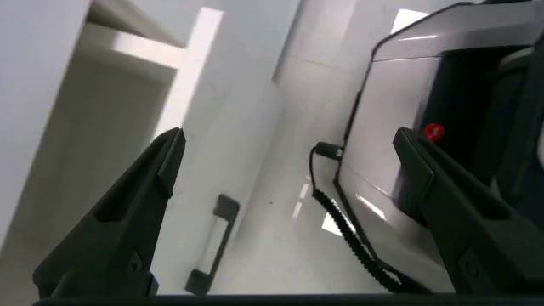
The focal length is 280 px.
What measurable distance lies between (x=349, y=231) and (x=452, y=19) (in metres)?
0.388

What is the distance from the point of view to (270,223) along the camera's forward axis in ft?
2.358

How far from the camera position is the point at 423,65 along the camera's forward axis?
0.442m

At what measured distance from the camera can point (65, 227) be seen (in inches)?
15.96

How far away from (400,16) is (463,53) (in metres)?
0.334

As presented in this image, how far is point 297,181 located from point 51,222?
1.630ft

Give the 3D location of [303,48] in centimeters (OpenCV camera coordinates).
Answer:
(8.1, -27.0, 68.5)

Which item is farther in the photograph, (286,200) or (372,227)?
(286,200)

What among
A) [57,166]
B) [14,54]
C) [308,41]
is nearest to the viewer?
[14,54]

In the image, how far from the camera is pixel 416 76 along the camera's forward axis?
445 millimetres

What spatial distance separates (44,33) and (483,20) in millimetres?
549

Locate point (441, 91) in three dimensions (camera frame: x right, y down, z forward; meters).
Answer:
(0.268, -0.104, 0.434)

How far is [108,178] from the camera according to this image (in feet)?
1.332

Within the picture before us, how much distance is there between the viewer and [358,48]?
0.682 m

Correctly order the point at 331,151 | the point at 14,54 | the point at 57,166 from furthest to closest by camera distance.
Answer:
the point at 331,151 → the point at 57,166 → the point at 14,54

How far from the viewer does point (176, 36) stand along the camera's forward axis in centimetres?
28.8

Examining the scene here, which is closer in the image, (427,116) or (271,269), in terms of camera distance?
(427,116)

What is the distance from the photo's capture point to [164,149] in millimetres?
112

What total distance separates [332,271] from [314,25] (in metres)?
0.612

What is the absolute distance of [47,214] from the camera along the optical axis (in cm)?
40.2

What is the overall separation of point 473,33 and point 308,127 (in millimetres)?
368

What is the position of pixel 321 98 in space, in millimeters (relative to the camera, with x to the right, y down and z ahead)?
(130, -149, 700)

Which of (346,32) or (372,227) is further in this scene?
(346,32)
